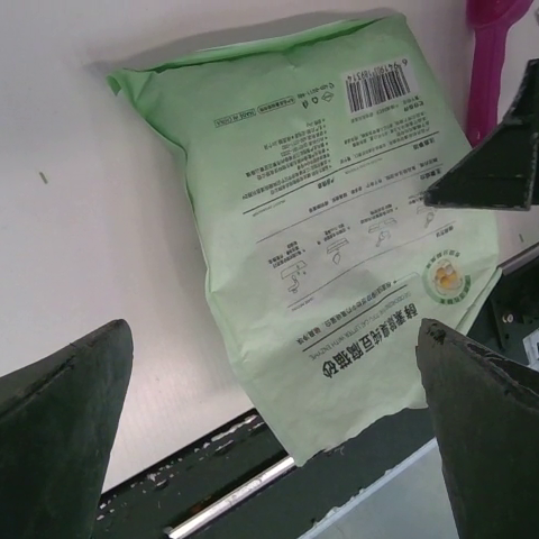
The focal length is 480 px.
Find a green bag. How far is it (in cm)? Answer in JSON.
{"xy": [304, 122], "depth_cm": 34.3}
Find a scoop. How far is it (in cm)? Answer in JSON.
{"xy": [499, 23], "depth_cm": 44.0}
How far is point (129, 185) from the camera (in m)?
0.333
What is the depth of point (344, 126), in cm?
36.3
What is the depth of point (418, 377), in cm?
37.9
